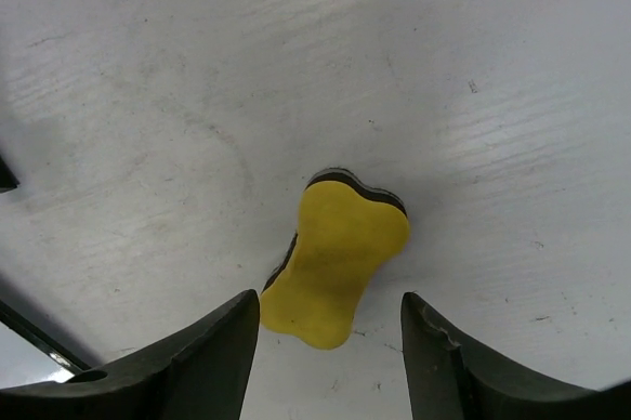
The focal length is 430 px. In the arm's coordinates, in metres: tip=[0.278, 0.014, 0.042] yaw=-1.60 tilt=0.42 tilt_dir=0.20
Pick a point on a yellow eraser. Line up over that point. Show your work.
Yellow eraser: pixel (336, 268)
Going straight down, the gripper lands at: (334, 279)
Error right in the image ≈ 0.001 m
Error up in the image ≈ 0.004 m
Image right, in the arm's axes = (cos(yaw), sin(yaw)) = (cos(-1.60), sin(-1.60)) = (-0.029, -1.000)
Image up, in the arm's axes = (-sin(yaw), cos(yaw)) = (1.000, -0.029)
Move = error right × image right + error up × image up = 0.001 × (-0.029, -1.000) + 0.004 × (1.000, -0.029) = (0.004, -0.001) m
Goal = tip + move = (0.278, 0.014) + (0.004, -0.001) = (0.282, 0.013) m
Length of the move = √(0.004² + (-0.001)²) = 0.004 m
Lined up already (within 0.02 m)? 0.004 < 0.02, so yes
